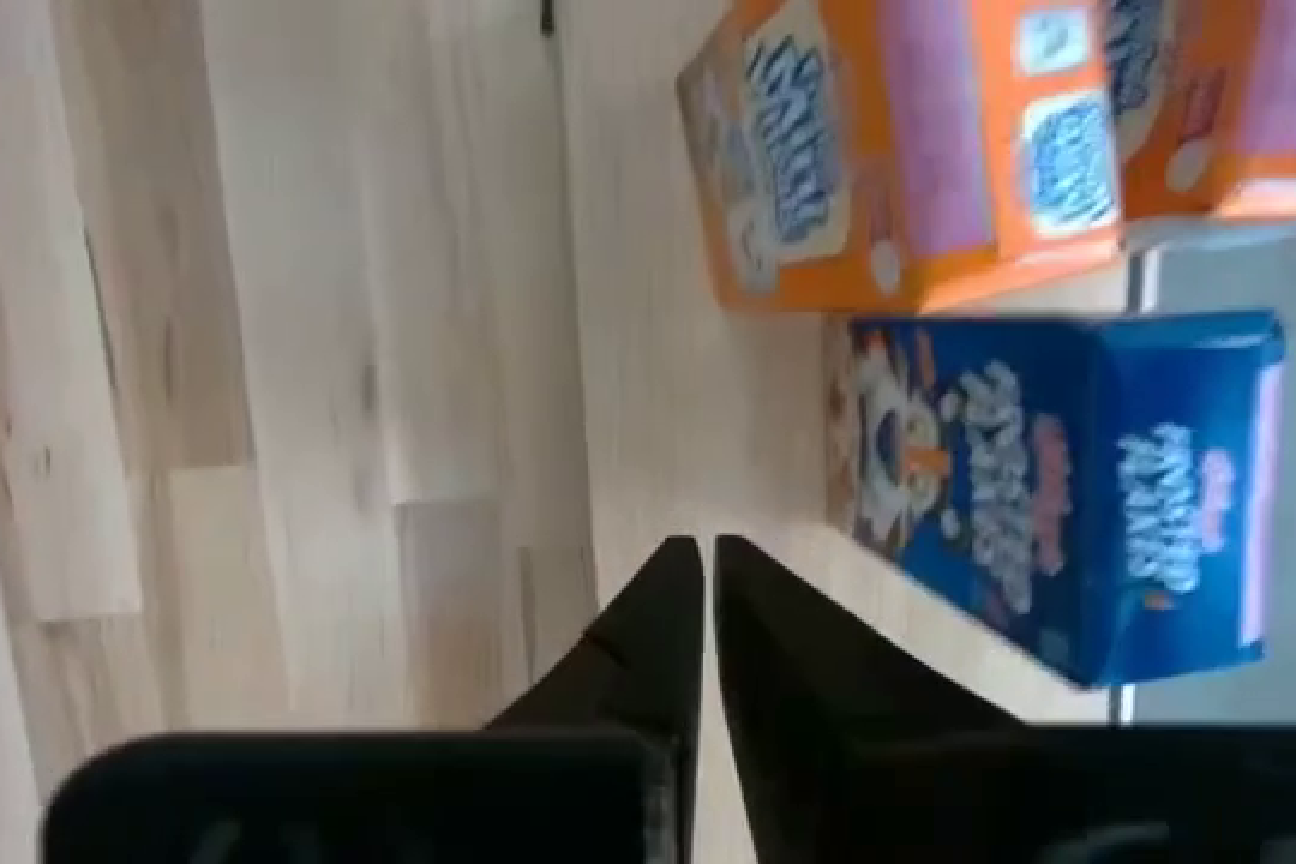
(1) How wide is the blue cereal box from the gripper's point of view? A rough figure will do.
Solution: 3 in or so.
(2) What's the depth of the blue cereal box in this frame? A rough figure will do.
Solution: Roughly 6 in from the viewpoint.
